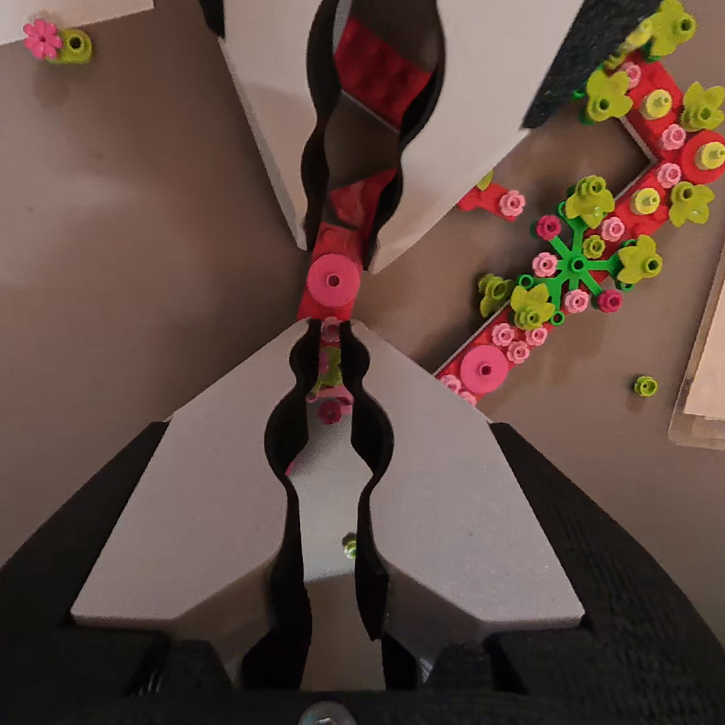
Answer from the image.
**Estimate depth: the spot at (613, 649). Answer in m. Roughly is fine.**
That's 0.06 m.

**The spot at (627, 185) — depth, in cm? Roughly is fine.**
Looks like 19 cm.

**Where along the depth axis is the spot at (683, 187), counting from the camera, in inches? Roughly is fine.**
Estimated at 7 in.

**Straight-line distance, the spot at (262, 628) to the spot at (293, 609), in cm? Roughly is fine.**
About 14 cm apart.

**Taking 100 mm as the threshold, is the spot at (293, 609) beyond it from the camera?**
yes

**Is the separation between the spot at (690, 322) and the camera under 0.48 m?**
yes

